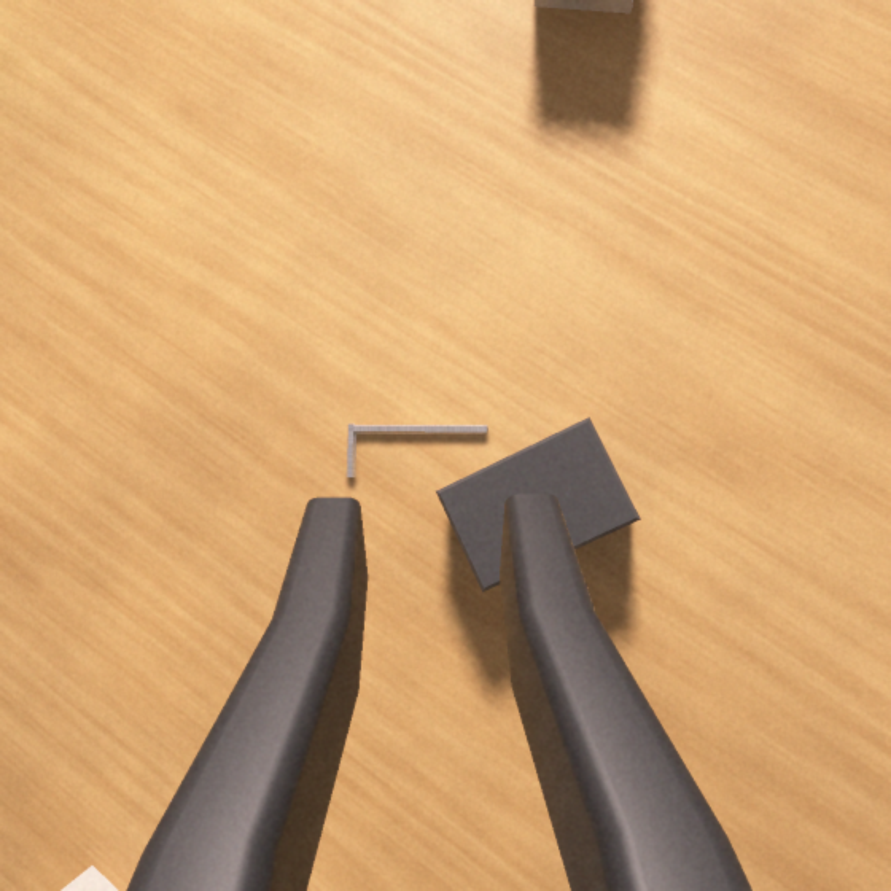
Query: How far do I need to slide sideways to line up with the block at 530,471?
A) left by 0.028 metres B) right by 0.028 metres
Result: B)
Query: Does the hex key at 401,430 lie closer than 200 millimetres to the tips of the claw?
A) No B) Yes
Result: B)
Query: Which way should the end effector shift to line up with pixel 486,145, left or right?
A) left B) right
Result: B)
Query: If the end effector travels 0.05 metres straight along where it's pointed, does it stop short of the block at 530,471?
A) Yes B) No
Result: A)
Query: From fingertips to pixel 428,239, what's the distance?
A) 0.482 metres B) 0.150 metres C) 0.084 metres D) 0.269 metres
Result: B)
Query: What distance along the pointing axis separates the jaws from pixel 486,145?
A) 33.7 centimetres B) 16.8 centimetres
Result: B)
